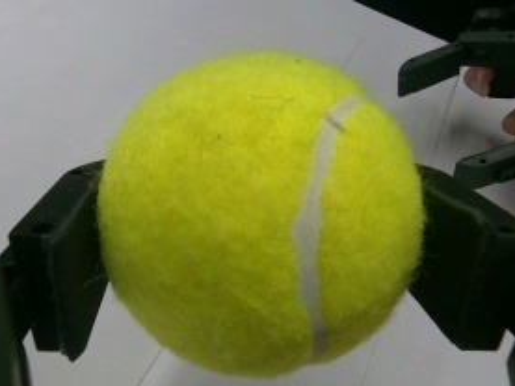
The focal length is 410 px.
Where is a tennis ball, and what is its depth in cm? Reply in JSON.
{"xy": [261, 218], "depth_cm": 5.4}
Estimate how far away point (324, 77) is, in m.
0.063
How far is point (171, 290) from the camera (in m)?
0.060
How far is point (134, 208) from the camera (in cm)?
6.0
